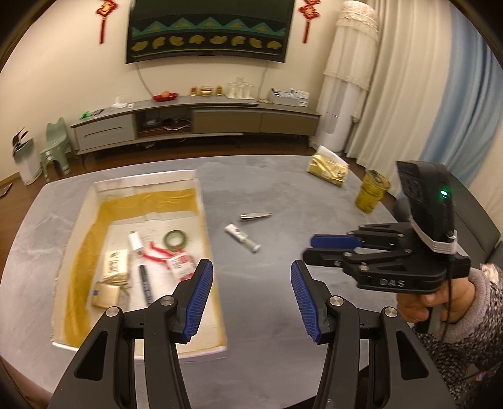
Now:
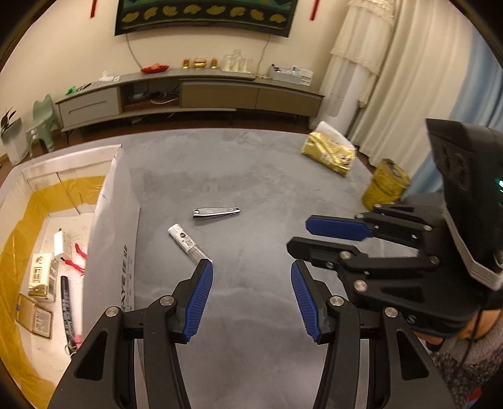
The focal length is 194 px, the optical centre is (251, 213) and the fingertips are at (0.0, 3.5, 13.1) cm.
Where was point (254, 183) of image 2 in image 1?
[276, 196]
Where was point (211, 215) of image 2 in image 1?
[253, 217]
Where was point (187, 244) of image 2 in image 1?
[242, 236]
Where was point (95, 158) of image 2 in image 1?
[175, 177]
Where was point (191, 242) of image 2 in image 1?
[244, 234]
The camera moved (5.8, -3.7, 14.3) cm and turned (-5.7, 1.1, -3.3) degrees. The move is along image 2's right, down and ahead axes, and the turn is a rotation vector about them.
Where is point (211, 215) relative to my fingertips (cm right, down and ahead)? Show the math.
In image 1: (253, 217)
Lens distortion: small
With the camera's turn undone = (253, 217) rotated by (5.7, -1.1, 3.3) degrees = (250, 198)
Shift in x = 250 - 211 = 39 px
Pixels from centre = 250 - 251 = -1 px
Depth = (focal length * move right - pixels from centre * move ahead) / shift = (194 * 5.8 - (-1) * 14.3) / 39 = (1125.2 - (-14.3)) / 39 = 1139.5 / 39 = 29.2 cm
Right of the camera = (x - centre x) * depth / focal length = (211 - 251) * 29.2 / 194 = -6.0 cm
Down from the camera = (y - centre y) * depth / focal length = (215 - 213) * 29.2 / 194 = 0.3 cm
Offset = (right, down, depth) - fingertips = (-6.0, 0.3, 29.2) - (0.0, 3.5, 13.1) = (-6.0, -3.2, 16.1) cm
Would closing now pinch that exact spot? no
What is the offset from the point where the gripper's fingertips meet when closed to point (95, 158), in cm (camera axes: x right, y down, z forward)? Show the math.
In image 1: (175, 177)
Lens distortion: too large to triangulate
Depth ~ 18.5 cm
Right of the camera ~ -20.5 cm
Down from the camera ~ -7.3 cm
Offset = (right, down, depth) - fingertips = (-20.5, -7.3, 18.5) - (0.0, 3.5, 13.1) = (-20.5, -10.8, 5.4) cm
Would closing now pinch that exact spot? no
